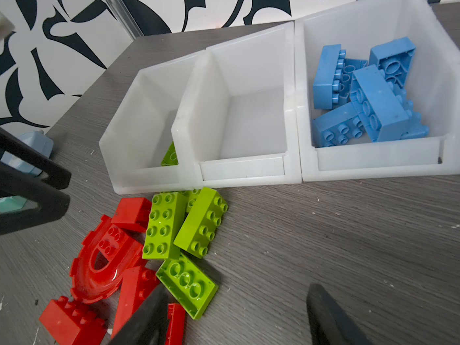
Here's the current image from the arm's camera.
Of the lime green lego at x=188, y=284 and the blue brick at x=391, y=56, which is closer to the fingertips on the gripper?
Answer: the lime green lego
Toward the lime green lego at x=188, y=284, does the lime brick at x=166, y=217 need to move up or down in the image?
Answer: down
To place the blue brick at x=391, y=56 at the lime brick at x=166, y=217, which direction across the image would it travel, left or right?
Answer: left
